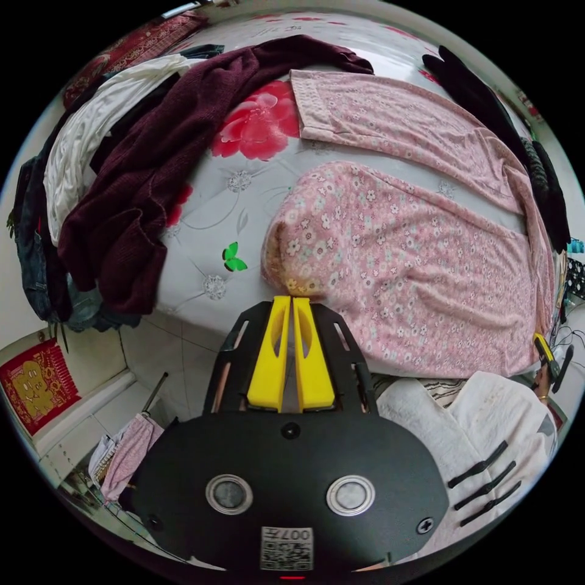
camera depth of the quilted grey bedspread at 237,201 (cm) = 20
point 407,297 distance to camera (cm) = 19
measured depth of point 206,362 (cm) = 126
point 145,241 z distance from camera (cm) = 17
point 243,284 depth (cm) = 21
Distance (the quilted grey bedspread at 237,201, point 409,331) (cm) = 28
